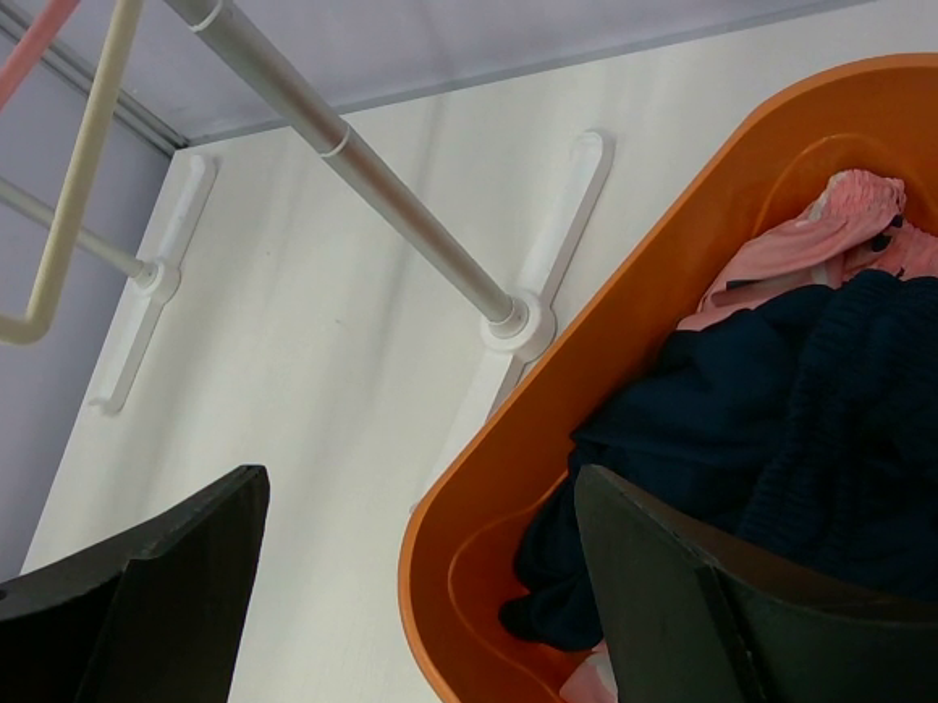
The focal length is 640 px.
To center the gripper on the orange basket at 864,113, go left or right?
Right.
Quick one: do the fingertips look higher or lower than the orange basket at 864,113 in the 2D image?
Lower.
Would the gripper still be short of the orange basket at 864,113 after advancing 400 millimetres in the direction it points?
Nope.
